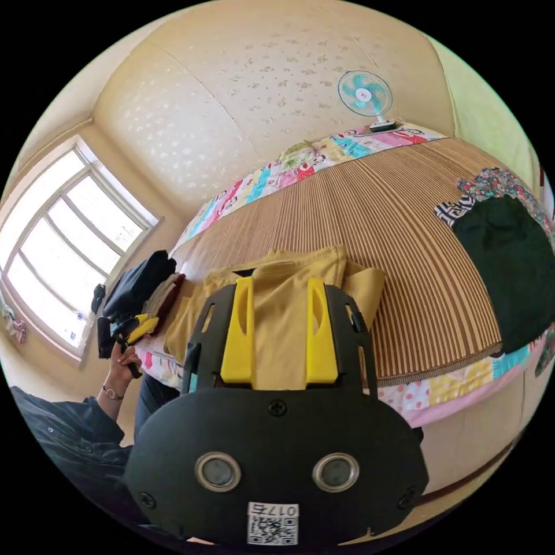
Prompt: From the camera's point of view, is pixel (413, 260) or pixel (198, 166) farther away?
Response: pixel (198, 166)

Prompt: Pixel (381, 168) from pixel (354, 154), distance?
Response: 29.3 centimetres

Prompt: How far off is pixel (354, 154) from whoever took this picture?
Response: 62.0 centimetres

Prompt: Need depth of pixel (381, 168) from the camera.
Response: 44.1 centimetres

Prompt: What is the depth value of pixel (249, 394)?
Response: 4.8 centimetres

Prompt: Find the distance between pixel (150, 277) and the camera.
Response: 55.2 centimetres

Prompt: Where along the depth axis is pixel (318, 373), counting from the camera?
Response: 6.0 centimetres

